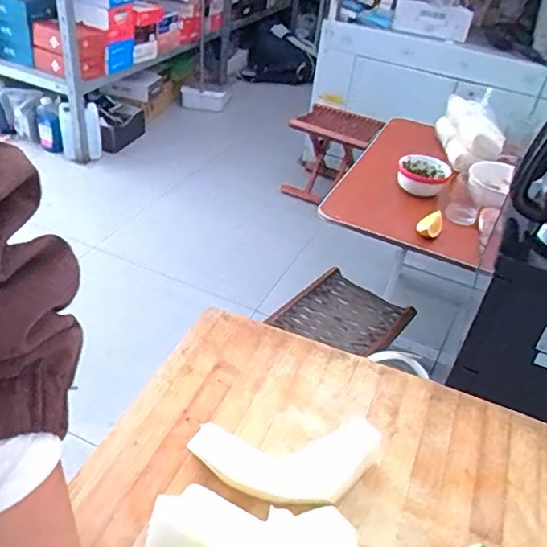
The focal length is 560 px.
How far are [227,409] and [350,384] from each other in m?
0.104

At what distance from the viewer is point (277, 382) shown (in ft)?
1.492

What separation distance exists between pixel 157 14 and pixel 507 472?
83.78 inches

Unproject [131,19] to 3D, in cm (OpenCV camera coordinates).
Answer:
(-50.1, -89.6, 196.6)

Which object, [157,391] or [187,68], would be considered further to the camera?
[187,68]

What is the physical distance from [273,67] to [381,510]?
2.611m

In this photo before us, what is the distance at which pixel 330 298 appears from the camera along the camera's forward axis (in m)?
1.261

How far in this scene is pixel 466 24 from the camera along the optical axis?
184.7 cm

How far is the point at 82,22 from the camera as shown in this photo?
1.884 metres

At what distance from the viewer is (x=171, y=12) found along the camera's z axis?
2110mm

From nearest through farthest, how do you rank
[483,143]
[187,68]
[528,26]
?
[483,143] < [528,26] < [187,68]

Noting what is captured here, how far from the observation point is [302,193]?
1.986 meters

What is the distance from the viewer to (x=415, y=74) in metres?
1.845

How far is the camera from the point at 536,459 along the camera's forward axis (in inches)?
16.52

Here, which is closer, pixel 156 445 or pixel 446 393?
pixel 156 445

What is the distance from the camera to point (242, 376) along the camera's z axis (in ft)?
1.493

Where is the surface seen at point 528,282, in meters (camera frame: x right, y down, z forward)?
(0.320, 0.012, 0.697)

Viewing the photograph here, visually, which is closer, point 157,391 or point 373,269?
point 157,391

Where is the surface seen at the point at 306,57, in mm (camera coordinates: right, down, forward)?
(154, -1018, 2624)

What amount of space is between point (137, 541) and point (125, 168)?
206.4cm

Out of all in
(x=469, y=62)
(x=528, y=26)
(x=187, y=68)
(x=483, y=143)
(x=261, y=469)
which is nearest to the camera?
(x=261, y=469)

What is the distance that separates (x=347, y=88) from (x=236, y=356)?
5.653 feet

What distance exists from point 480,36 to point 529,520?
80.73 inches
